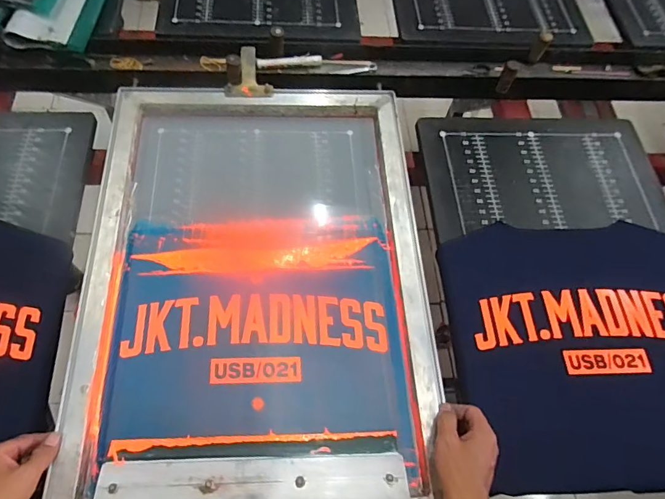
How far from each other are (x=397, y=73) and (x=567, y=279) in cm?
45.2

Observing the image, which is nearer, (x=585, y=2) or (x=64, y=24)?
(x=64, y=24)

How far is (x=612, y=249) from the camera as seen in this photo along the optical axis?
2.294ft

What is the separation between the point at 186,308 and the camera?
1.891 ft

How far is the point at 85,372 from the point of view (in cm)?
50.0

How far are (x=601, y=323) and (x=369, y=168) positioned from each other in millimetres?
410

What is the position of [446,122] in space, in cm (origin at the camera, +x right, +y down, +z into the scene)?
(19.7, -22.0, 78.4)

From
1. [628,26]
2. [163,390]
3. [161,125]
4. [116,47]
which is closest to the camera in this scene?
[163,390]

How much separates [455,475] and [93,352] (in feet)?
1.480

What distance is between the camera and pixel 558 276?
0.666m

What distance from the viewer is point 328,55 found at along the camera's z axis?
2.648ft

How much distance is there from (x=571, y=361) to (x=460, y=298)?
169 millimetres

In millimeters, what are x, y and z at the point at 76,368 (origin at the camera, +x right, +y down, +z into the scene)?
(-315, 146, 499)

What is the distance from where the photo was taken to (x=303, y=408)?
536mm

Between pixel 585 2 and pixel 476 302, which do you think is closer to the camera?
pixel 476 302

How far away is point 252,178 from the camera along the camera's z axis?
0.690 meters

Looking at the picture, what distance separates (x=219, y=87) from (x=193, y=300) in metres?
0.373

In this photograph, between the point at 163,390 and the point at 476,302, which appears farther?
the point at 476,302

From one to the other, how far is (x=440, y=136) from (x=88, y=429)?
68.7 cm

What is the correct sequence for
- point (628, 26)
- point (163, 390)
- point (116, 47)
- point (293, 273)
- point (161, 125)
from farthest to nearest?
point (628, 26) → point (116, 47) → point (161, 125) → point (293, 273) → point (163, 390)

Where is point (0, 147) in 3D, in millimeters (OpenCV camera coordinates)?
(-526, -161, 659)

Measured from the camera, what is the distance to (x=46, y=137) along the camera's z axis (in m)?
0.679

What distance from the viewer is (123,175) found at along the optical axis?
0.635 meters
